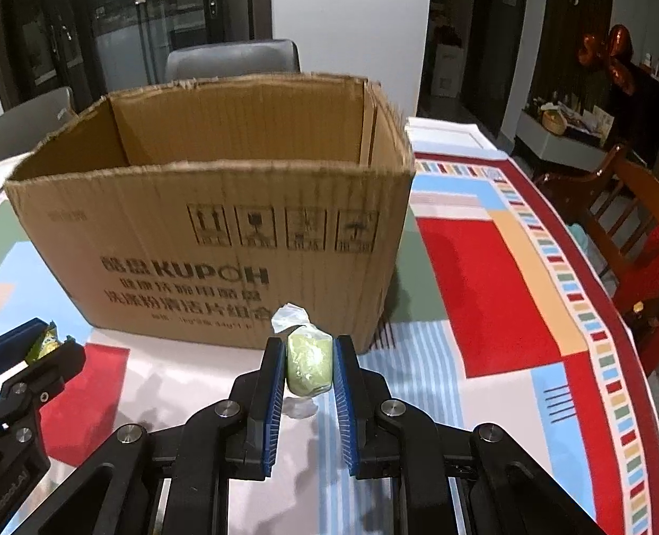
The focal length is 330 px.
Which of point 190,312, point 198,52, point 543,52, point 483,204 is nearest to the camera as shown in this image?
point 190,312

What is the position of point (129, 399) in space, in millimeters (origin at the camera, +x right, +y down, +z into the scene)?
(-141, 97, 189)

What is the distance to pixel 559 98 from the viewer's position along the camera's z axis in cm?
169.3

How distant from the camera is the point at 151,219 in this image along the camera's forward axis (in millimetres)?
133

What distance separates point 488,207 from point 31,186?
0.433 metres

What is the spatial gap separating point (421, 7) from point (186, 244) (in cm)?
129.8

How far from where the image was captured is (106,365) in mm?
202

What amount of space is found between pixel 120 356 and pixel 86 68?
1.631m

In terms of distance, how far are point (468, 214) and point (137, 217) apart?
33.6 centimetres

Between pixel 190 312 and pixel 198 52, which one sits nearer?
pixel 190 312

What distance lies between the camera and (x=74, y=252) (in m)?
0.151

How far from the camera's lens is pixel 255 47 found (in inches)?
26.53

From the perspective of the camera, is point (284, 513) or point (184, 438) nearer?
point (184, 438)

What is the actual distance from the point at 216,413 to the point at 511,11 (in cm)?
303.0

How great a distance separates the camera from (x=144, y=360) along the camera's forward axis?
0.211m

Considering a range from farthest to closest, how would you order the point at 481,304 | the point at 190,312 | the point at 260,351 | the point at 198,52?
the point at 198,52, the point at 481,304, the point at 260,351, the point at 190,312

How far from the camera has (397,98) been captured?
3.925 feet

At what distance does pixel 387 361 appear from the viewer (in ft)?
0.733

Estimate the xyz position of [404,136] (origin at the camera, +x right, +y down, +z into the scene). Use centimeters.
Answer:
(3.5, -6.0, 14.0)

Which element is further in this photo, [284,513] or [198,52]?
[198,52]

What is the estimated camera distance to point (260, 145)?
0.256 m

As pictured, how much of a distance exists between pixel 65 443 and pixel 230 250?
200 millimetres

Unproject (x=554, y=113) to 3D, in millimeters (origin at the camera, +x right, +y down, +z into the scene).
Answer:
(1475, -971, 1567)
